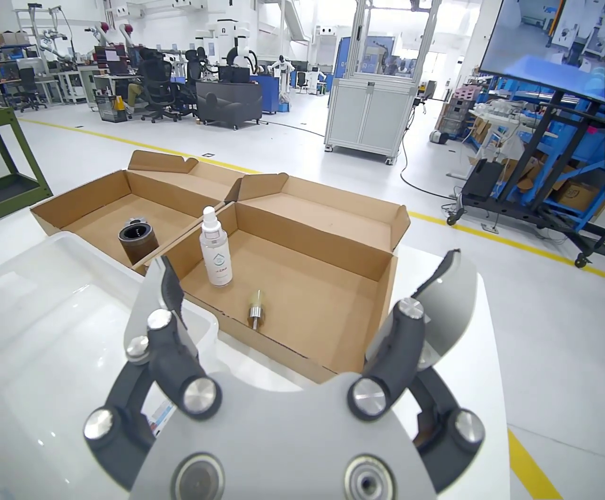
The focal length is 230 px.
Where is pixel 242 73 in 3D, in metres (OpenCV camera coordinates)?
(-0.773, -2.389, 3.133)

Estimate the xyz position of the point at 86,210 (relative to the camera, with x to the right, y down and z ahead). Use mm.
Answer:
(-479, -71, 496)

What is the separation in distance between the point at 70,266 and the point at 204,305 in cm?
24.0

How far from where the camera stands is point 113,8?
4.287m

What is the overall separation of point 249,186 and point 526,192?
2.406 metres

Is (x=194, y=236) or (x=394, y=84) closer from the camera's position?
(x=194, y=236)

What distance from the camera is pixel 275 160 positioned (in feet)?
7.970

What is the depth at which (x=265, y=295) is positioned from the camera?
374 mm

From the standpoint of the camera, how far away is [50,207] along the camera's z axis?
0.430 metres

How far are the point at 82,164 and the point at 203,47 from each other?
9.518 ft

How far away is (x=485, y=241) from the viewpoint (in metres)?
1.506

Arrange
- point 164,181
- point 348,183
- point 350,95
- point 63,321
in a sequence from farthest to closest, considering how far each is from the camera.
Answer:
1. point 350,95
2. point 348,183
3. point 164,181
4. point 63,321

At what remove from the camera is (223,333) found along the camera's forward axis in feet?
1.055

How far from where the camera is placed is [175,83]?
3.591 meters

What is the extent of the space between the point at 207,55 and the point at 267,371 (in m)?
4.718

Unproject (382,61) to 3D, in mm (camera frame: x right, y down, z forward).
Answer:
(843, -1770, 2132)

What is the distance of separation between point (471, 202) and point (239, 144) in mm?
2521

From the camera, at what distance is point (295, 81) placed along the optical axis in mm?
5384

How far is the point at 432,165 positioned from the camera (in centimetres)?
265.5

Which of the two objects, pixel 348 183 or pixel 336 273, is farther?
pixel 348 183

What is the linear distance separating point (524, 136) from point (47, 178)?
395.3 centimetres

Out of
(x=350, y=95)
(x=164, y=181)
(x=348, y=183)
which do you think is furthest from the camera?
(x=350, y=95)

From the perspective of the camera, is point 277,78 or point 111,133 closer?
point 111,133
